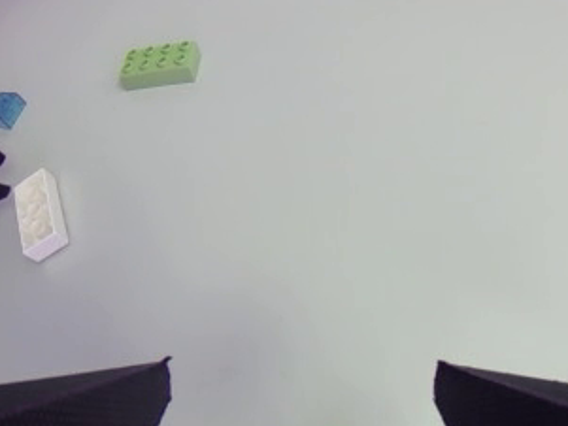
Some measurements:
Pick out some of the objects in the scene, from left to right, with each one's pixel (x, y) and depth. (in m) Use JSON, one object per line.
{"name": "white toy brick", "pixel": [42, 229], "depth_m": 0.261}
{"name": "light green toy brick", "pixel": [176, 63], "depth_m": 0.299}

